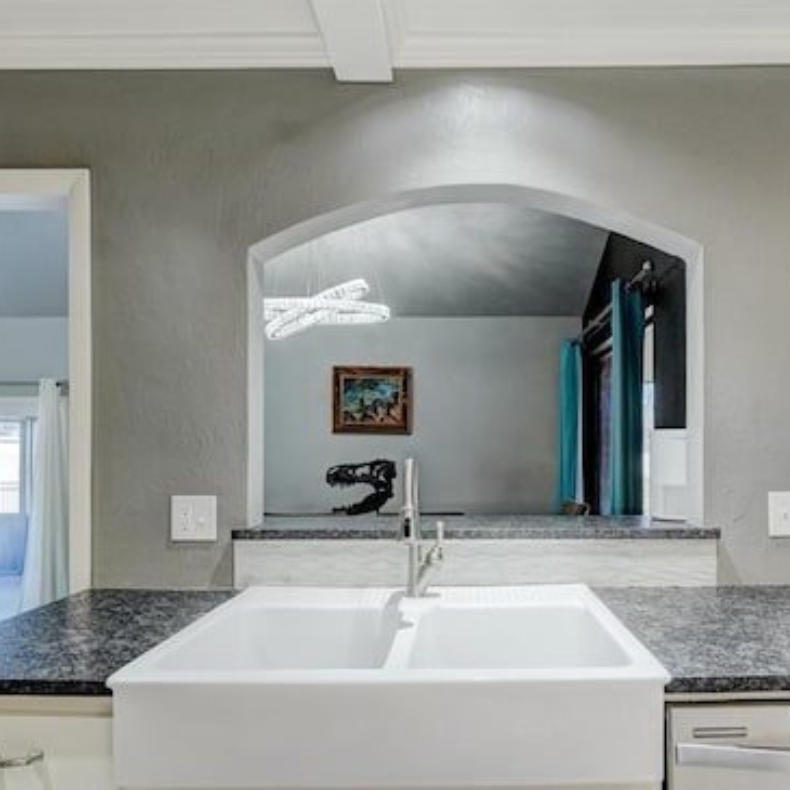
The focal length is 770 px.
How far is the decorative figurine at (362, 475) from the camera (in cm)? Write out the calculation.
Edges: (325, 476), (397, 476)
Physical size ~ 24.6 cm
Size in pixels = 397 - 325 = 72 px
Depth = focal length * physical size / size in pixels = 770 * 24.6 / 72 = 263.1 cm
